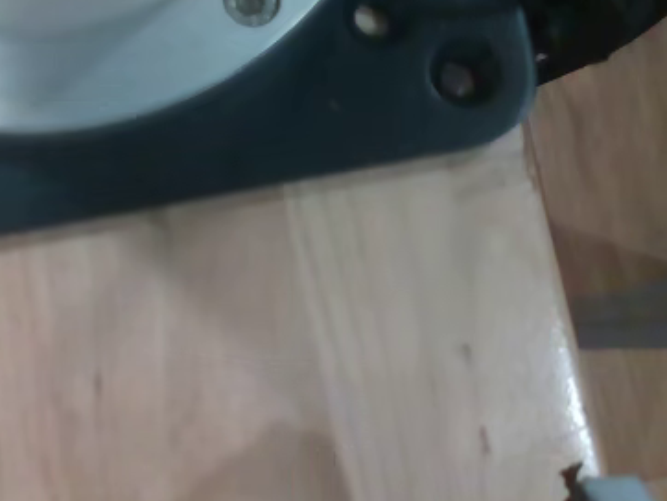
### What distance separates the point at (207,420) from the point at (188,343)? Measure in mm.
roughly 12 millimetres

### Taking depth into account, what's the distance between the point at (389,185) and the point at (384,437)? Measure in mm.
40 millimetres or so.

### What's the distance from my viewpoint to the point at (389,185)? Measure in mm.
Somewhere near 184 millimetres.

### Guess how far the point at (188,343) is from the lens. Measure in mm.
Maybe 175 millimetres.

